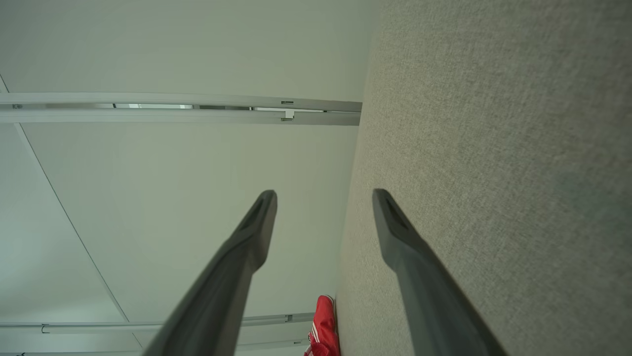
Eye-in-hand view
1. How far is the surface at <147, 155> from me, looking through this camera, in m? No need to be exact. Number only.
0.69
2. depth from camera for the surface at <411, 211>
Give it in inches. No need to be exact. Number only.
8
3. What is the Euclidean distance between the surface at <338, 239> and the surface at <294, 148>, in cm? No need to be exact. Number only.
39
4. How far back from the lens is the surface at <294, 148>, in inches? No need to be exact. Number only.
29
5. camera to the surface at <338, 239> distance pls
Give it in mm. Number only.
904
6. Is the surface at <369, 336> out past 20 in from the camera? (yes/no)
No
